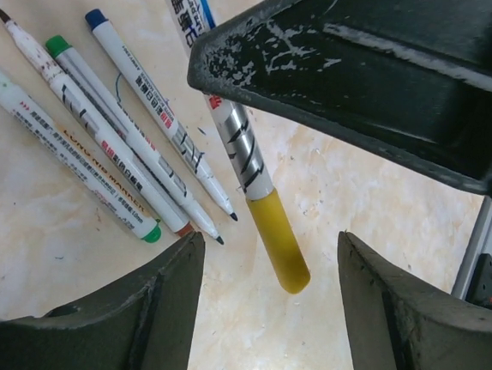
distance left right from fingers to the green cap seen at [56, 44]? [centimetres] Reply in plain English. Looks like 9.9 centimetres left.
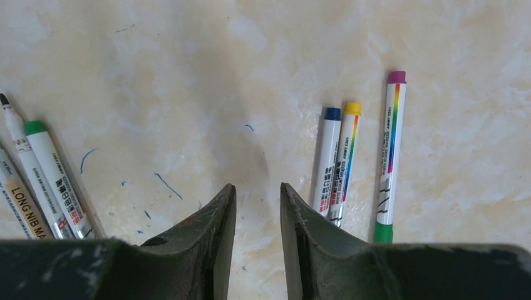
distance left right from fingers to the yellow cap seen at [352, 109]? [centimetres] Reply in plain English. Looks like 5.9 centimetres right.
